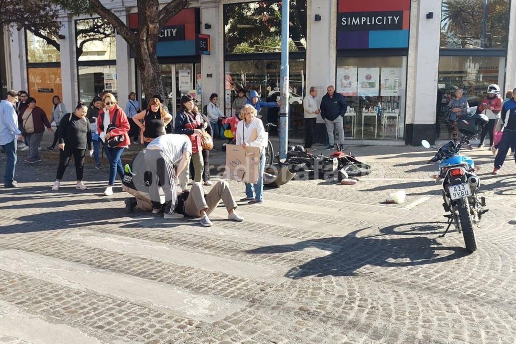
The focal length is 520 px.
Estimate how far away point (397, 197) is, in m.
9.000
